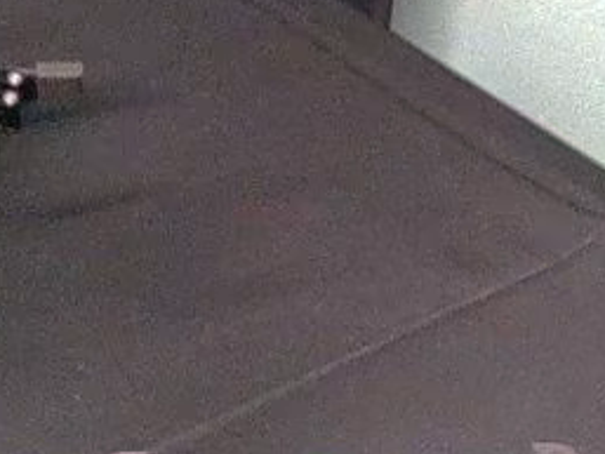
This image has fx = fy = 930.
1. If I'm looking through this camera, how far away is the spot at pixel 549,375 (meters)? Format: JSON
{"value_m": 0.379}
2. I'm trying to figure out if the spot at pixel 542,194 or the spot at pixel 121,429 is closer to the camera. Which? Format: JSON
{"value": "spot at pixel 121,429"}
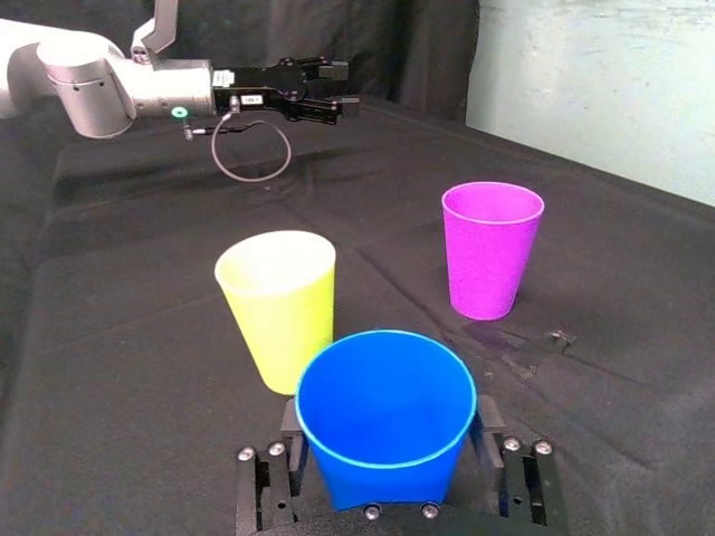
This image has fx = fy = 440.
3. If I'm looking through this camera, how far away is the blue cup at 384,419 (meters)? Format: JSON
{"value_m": 0.189}
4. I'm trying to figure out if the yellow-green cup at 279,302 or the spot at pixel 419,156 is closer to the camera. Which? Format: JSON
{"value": "yellow-green cup at 279,302"}
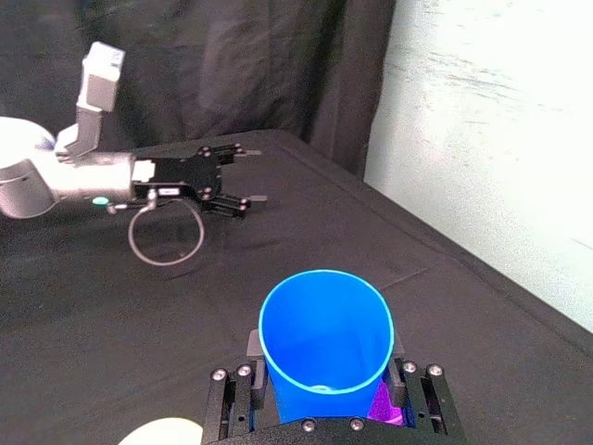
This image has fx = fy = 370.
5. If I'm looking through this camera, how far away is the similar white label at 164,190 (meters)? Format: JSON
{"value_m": 0.409}
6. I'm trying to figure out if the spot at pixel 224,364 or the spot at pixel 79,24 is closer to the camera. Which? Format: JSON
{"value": "spot at pixel 224,364"}
